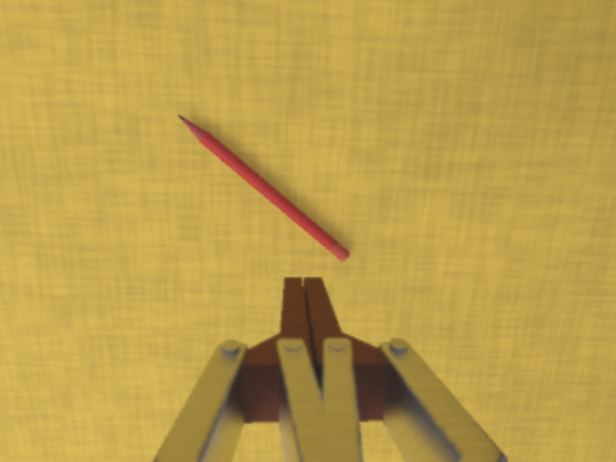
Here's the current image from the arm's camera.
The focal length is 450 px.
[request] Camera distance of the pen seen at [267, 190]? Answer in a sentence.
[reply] Measured from the camera, the pen seen at [267, 190] is 255 mm away.
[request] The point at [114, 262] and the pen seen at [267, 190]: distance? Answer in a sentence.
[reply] Going straight from the point at [114, 262] to the pen seen at [267, 190] covers 107 mm.
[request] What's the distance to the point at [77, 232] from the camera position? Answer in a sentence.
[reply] The distance between the lens and the point at [77, 232] is 264 mm.
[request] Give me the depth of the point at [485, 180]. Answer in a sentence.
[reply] Looking through the camera, the point at [485, 180] is about 270 mm away.
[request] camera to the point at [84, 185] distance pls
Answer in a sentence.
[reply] In camera coordinates, the point at [84, 185] has a depth of 255 mm.
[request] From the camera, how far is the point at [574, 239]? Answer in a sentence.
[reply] As far as I can tell, the point at [574, 239] is 287 mm from the camera.
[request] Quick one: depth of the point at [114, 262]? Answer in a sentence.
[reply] The depth of the point at [114, 262] is 272 mm.
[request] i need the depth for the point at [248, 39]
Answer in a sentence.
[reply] The scene depth at the point at [248, 39] is 235 mm.
